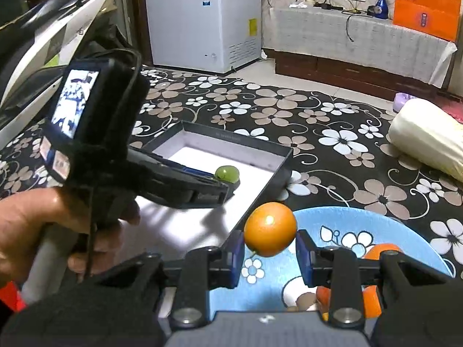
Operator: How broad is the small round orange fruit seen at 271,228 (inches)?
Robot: 1.0
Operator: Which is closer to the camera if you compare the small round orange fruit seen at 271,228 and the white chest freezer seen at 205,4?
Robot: small round orange fruit
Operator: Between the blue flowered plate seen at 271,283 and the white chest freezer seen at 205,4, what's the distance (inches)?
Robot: 75.6
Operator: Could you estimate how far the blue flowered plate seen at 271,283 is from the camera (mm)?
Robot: 223
